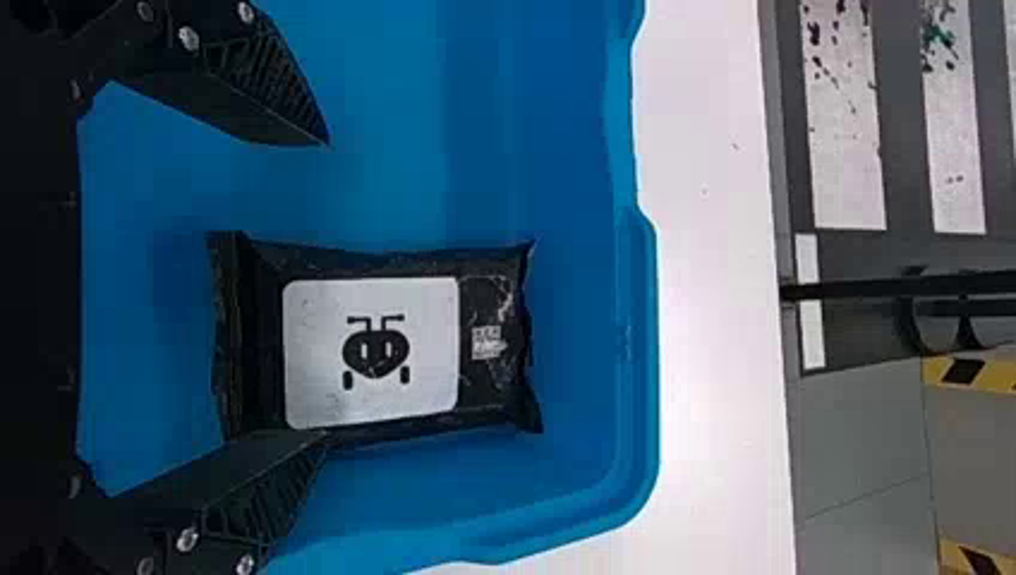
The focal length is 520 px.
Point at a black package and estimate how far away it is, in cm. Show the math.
Pixel: (370, 415)
Edges: (216, 339), (528, 339)
Size in the image = 528 - 216 = 312 px
True size: about 12.1 cm
Distance from the camera = focal length * true size / size in the image = 520 * 12.1 / 312 = 20.2 cm
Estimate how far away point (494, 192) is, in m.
0.260
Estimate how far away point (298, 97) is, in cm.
15.3
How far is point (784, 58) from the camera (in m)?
1.628
